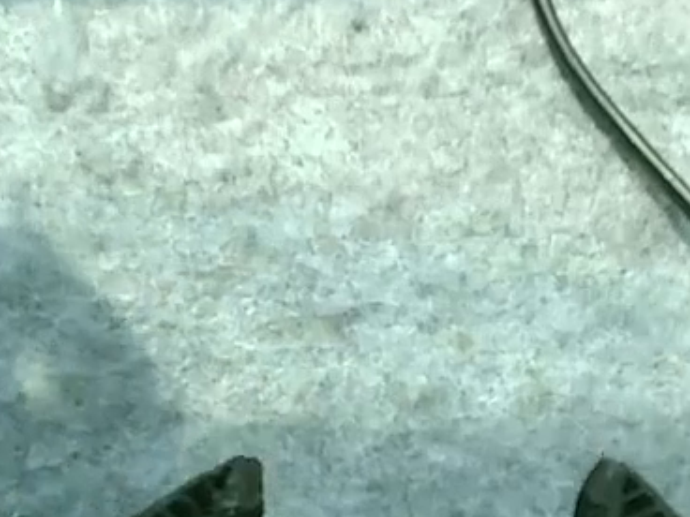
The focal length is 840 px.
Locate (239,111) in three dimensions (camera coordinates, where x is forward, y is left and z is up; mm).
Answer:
(155, 19, 27)

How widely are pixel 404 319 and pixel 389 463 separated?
0.025 m

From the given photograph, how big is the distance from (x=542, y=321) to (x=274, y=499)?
5.5cm

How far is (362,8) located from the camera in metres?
0.160

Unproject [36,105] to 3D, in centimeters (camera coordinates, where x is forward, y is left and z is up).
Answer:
(15.4, 5.6, 2.7)

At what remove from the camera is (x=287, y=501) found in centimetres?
14.0

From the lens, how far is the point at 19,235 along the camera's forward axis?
0.149 meters

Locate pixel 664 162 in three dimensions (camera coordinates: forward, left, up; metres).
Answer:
(0.154, -0.057, 0.017)

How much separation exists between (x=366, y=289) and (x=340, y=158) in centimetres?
2.4

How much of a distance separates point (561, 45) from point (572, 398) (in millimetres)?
64

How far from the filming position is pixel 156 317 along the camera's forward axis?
146 mm

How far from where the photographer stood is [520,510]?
14.0 cm

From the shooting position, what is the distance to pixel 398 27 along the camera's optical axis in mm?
160

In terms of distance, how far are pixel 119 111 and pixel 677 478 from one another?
11.7 cm

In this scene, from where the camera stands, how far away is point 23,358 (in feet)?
0.472

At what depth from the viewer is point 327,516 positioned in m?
0.140

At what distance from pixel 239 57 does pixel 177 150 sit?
0.069 ft

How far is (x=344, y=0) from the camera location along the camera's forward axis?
0.160 meters
